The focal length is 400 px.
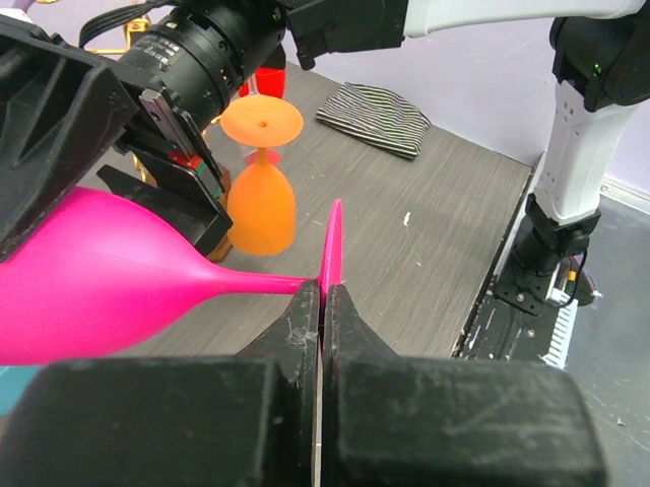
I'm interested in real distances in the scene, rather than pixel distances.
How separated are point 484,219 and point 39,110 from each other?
2.172ft

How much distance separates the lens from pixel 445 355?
52.6 cm

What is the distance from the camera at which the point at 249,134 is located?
35.6cm

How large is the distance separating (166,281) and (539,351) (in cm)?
53.4

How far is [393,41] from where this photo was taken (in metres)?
0.247

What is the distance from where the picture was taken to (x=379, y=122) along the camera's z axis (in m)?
0.791

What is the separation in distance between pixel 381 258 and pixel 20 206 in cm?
51.2

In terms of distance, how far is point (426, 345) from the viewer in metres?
0.532

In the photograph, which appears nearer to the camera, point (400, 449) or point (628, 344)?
point (400, 449)

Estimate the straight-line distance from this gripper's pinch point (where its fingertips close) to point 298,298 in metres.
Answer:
0.027

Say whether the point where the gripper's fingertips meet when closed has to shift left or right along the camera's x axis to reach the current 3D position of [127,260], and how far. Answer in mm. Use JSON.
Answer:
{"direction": "left", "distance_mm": 78}

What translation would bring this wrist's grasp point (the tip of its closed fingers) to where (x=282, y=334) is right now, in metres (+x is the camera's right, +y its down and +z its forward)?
(-0.008, 0.004, -0.055)

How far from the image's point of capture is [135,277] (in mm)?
161

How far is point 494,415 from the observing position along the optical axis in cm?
3.2

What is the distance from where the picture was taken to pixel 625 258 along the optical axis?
662 mm

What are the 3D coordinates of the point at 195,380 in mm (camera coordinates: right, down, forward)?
(-11, 11, 33)

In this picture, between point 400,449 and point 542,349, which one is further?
point 542,349

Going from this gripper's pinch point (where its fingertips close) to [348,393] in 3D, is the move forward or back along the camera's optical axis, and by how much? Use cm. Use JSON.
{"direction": "back", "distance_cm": 11.0}

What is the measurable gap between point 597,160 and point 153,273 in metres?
0.463

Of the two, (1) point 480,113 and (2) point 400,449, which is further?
(1) point 480,113

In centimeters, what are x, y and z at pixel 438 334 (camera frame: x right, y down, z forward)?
(15.5, 12.2, 54.5)

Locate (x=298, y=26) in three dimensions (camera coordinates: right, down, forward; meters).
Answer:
(-0.015, -0.123, 0.223)

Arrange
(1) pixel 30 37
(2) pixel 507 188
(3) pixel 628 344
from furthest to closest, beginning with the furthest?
(2) pixel 507 188 > (3) pixel 628 344 > (1) pixel 30 37

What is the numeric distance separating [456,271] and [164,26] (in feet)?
1.698

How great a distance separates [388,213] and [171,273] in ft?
1.761

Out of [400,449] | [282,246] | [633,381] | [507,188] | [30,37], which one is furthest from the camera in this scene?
[507,188]

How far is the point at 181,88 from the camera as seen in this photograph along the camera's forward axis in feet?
0.679
